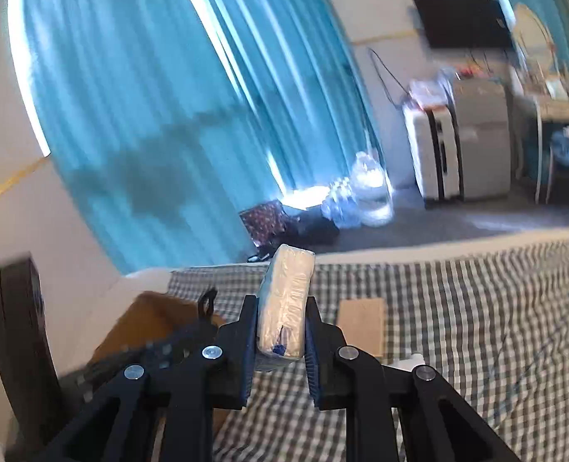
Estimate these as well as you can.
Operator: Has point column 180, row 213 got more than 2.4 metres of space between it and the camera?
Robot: No
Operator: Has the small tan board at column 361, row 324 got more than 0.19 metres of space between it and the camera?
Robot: Yes
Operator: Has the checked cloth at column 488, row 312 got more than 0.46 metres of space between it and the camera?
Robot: No
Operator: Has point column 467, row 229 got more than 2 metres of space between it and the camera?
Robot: No
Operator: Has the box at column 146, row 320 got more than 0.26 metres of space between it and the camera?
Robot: Yes
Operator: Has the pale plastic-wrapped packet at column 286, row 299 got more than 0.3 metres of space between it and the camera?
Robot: No
